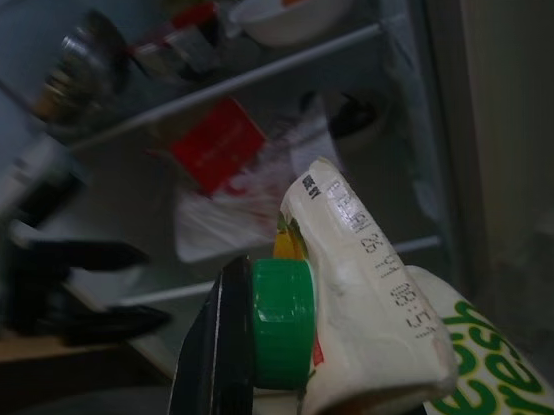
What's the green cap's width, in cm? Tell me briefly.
Approximately 1.1 cm.
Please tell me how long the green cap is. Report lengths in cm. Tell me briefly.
About 2.4 cm, I think.
